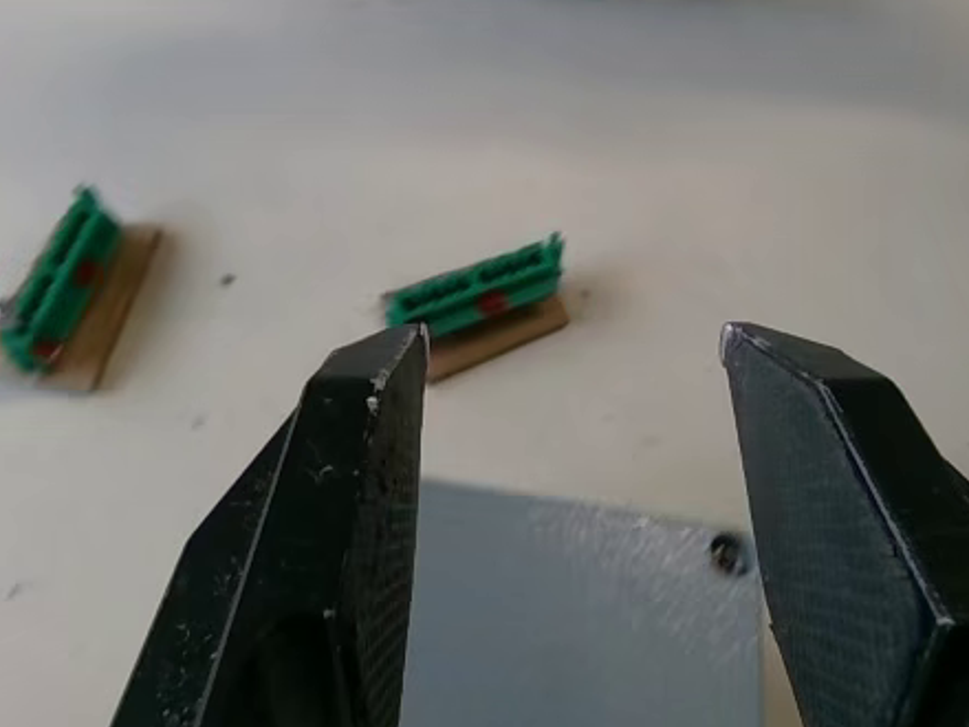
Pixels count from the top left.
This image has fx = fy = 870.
- Imagine walking toward the camera from a point far beyond both objects along its line of sight. Which would you reach second, the small screw at column 727, row 554 or the green terminal block at column 454, row 300?
- The small screw.
- If a gradient fades the image to black at its bottom edge, which of the green terminal block at column 454, row 300 or the small screw at column 727, row 554 would be dimmed more?
- The small screw.
- If a depth image from this camera shows near things brighter, would the small screw at column 727, row 554 appear darker than the green terminal block at column 454, row 300?
- No.
- If the robot collected items in top-down order as shown in the photo, which of the green terminal block at column 454, row 300 or the small screw at column 727, row 554 would be collected earlier?
- The green terminal block.
- If the small screw at column 727, row 554 and the green terminal block at column 454, row 300 were packed in a box in reverse order from how the photo shows them, which side would the small screw at column 727, row 554 be on, left or right?
- Left.
- To get the small screw at column 727, row 554 sliding away from the green terminal block at column 454, row 300, which side of it do I hit, right or left, camera view?
- Left.
